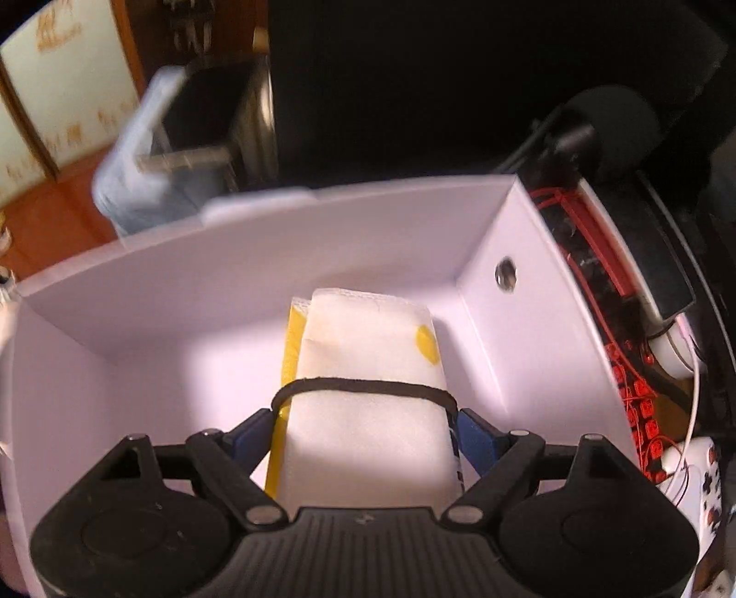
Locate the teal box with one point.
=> can't see any teal box
How far is it from the spot at column 641, row 299 over to the spot at column 274, row 163? Report lengths in inches. Roughly is fine.
=> approximately 11 inches
Depth of the white box @ column 183, row 285 from the viewer? Report lengths in inches. Roughly is fine.
=> approximately 6 inches
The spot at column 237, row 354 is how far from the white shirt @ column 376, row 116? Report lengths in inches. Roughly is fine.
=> can't see any white shirt
